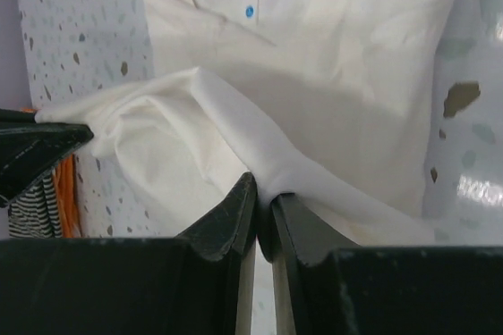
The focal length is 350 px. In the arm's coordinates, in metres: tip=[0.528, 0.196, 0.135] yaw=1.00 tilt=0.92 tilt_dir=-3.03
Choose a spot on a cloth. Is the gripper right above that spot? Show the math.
Cloth: pixel (321, 23)
Spot straight below the gripper: (367, 136)
Error right in the image ≈ -0.040 m
Error up in the image ≈ 0.074 m
Image right, in the arm's axes = (cos(yaw), sin(yaw)) = (cos(1.00), sin(1.00)) = (0.540, 0.841)
Image up, in the arm's axes = (-sin(yaw), cos(yaw)) = (-0.841, 0.540)
Move = error right * image right + error up * image up = -0.040 * (0.540, 0.841) + 0.074 * (-0.841, 0.540) = (-0.084, 0.006) m
Target = tip + move = (0.528, 0.196) + (-0.084, 0.006) = (0.444, 0.202) m
Length of the move = sqrt((-0.084)^2 + 0.006^2) = 0.084 m
Lined up (within 0.02 m)? 0.084 >= 0.02, so no
